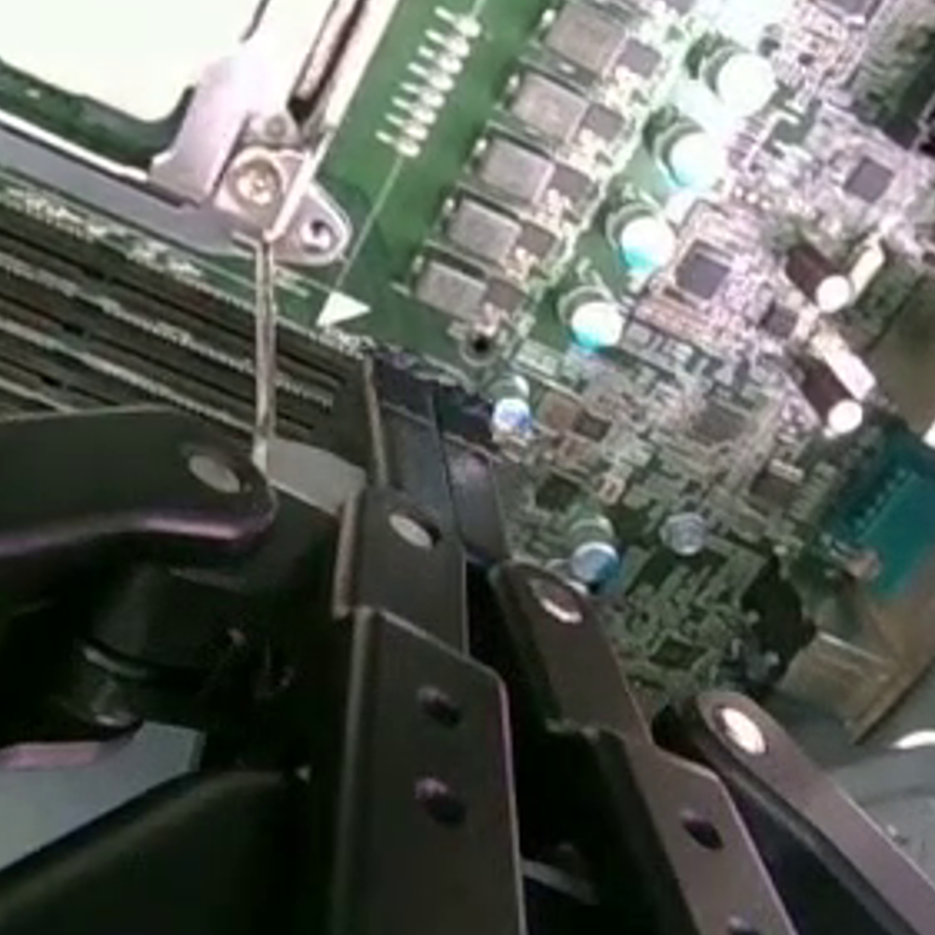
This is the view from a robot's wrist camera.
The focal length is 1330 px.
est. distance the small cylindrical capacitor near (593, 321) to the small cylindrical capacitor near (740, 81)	4.0 centimetres
